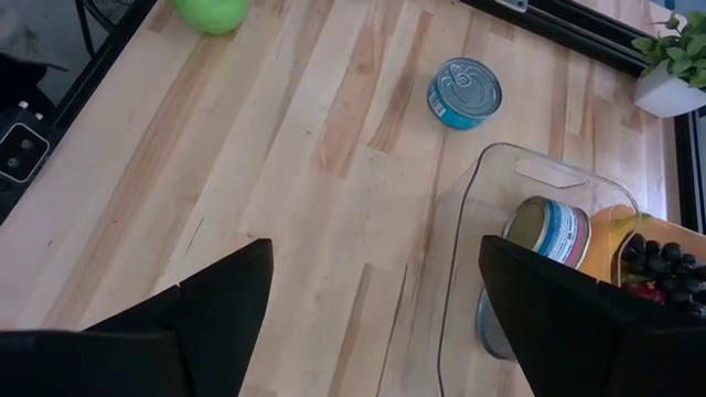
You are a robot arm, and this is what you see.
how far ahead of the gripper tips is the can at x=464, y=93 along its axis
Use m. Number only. 0.349
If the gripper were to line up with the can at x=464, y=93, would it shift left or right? right
